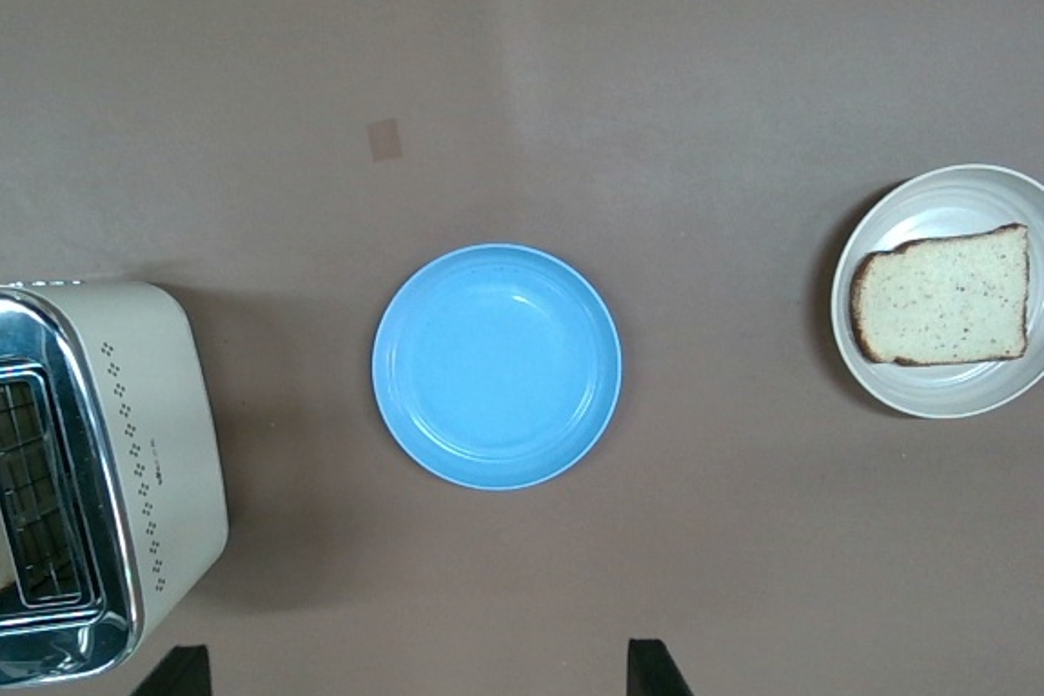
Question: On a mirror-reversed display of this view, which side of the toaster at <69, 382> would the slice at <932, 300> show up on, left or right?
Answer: left

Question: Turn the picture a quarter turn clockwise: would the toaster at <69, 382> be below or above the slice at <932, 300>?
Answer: above

